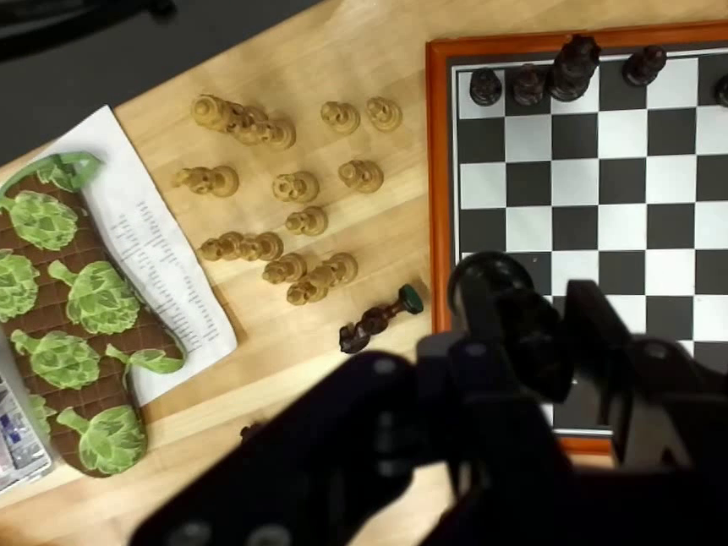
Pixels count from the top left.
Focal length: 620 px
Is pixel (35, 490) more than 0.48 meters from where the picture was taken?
Yes.
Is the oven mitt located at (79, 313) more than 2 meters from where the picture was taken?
No.
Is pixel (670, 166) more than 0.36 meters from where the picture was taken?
Yes.
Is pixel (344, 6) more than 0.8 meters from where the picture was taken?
No.
